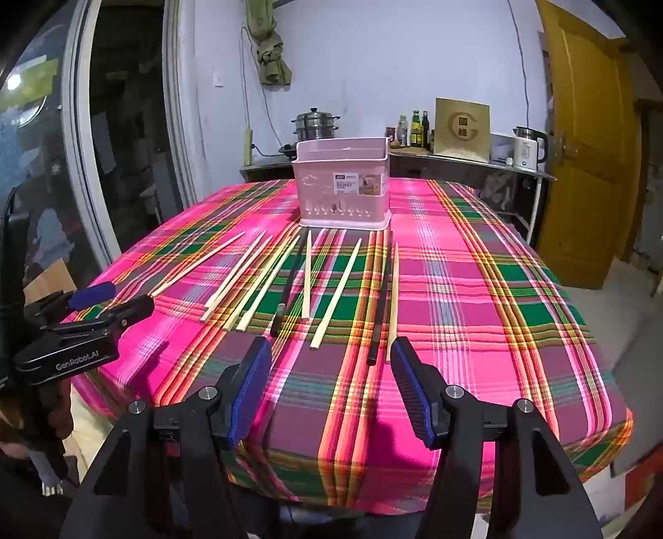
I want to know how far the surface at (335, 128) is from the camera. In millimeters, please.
I'd say 1355mm.

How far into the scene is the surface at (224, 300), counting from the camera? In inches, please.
The depth is 10in.

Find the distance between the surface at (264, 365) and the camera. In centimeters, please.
10cm or so.

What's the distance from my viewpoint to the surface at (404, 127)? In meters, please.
The depth is 1.40m.

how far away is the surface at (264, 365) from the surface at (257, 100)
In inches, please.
Straight line: 71in.

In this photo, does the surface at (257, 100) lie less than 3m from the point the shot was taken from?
Yes

